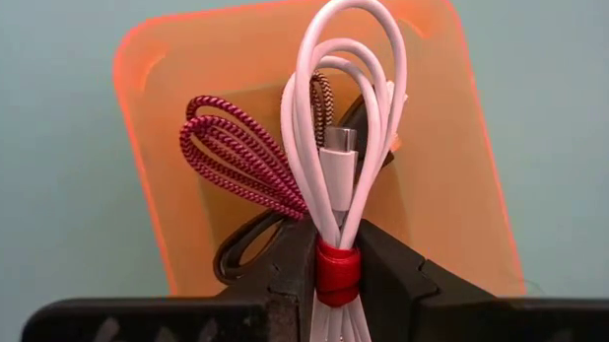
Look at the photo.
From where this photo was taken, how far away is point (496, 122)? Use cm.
21.3 centimeters

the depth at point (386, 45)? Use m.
0.186 meters

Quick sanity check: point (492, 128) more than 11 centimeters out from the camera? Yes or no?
yes

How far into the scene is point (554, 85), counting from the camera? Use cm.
22.6 centimeters

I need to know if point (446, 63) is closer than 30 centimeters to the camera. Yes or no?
yes

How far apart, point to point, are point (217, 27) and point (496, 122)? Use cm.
18.6 centimeters

